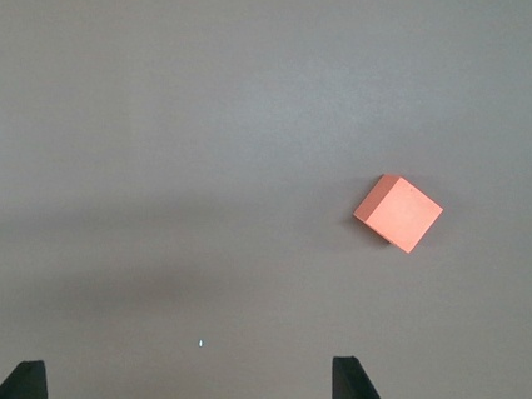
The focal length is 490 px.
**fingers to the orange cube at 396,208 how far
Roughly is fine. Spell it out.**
forty-one centimetres

